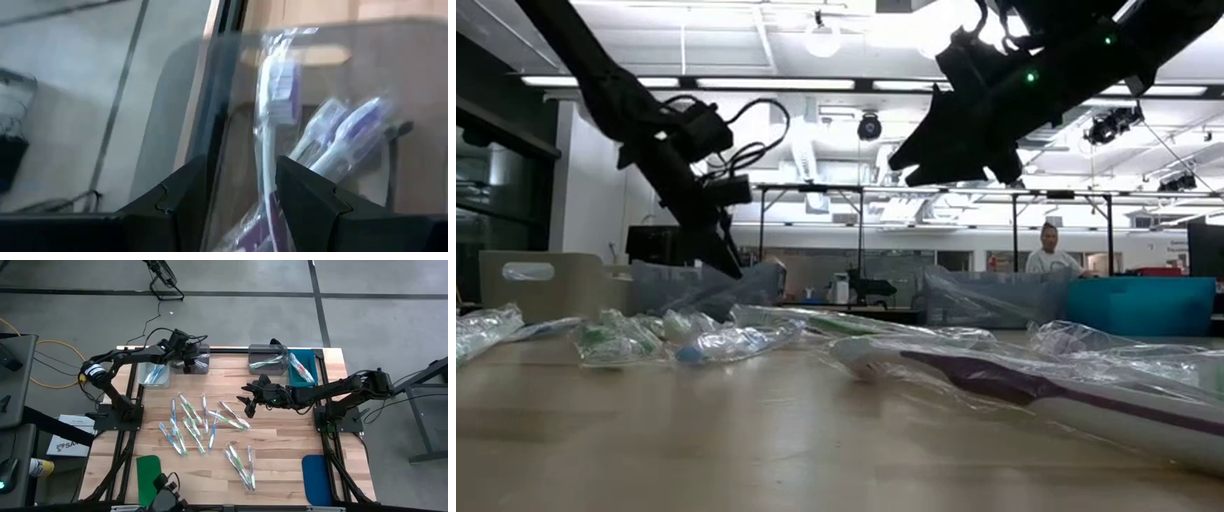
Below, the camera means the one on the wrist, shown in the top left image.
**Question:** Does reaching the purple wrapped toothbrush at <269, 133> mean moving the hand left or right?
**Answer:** right

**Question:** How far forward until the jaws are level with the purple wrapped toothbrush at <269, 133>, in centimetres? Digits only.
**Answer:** 0.8

